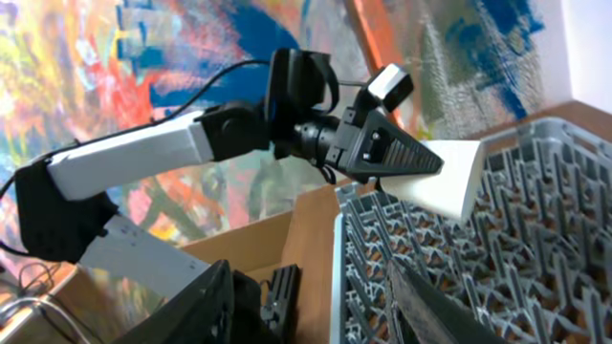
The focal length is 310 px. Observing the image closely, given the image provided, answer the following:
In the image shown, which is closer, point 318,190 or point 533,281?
point 533,281

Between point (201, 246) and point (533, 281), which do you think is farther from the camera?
point (201, 246)

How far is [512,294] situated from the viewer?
433 mm

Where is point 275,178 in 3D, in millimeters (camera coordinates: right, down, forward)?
(-90, 26, 1028)

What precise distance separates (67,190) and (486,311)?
1.799ft

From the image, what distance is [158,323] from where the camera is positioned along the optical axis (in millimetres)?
62

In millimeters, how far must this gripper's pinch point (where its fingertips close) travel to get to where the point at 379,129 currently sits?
227

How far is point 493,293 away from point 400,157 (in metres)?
0.303

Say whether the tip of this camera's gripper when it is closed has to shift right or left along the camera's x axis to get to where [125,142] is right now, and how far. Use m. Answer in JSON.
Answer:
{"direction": "left", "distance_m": 0.194}

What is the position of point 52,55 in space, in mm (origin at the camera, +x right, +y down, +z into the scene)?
(-773, -352, 945)

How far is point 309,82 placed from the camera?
35.6 centimetres

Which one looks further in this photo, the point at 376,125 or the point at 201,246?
the point at 201,246

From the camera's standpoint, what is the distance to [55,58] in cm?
94.7

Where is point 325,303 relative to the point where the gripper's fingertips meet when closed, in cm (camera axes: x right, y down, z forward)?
(4.3, 21.9, 49.4)

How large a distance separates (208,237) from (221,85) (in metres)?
0.584

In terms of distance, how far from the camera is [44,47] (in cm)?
93.7

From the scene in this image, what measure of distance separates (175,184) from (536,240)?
1023mm

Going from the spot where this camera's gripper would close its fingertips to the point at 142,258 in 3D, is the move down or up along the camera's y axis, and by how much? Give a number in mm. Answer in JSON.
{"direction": "down", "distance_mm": 79}

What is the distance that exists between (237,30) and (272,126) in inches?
23.19

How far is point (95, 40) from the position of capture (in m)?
0.901

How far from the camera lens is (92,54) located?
0.922 m

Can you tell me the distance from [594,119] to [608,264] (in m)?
0.436

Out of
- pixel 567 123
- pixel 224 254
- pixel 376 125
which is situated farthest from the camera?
pixel 224 254

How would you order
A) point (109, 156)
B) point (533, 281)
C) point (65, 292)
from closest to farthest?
point (109, 156) → point (533, 281) → point (65, 292)

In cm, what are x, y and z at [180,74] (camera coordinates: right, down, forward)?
(-36.2, -28.4, 91.0)

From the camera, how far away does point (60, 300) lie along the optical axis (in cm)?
125.1

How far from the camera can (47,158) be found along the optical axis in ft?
1.109
